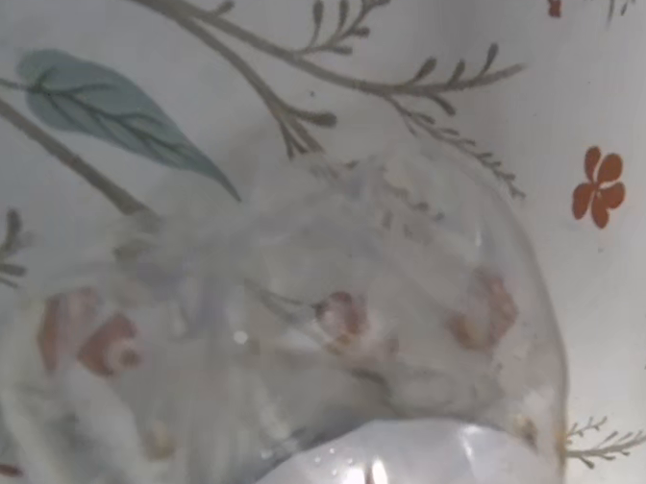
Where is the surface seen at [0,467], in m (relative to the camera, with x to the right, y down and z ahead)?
(-0.046, 0.031, 0.097)

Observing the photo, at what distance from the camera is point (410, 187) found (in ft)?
0.404

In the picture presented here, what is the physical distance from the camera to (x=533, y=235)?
13.6 cm

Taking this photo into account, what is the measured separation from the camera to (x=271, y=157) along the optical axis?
0.370ft

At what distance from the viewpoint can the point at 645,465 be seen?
0.508ft

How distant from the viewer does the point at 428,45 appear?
0.406 feet

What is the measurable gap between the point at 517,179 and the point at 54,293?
0.288ft

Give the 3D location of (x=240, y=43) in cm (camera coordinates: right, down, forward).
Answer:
(-1.2, -2.8, 11.0)

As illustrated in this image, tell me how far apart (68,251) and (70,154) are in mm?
13

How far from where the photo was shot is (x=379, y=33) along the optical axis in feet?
0.393

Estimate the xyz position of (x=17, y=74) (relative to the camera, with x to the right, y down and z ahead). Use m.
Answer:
(-0.040, -0.020, 0.099)

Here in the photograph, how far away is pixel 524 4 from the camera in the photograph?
0.132 meters

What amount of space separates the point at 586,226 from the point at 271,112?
0.246ft

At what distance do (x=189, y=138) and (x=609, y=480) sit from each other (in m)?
0.124

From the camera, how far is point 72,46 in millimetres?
101

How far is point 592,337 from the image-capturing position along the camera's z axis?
145 mm

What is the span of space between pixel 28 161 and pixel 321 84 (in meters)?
0.046
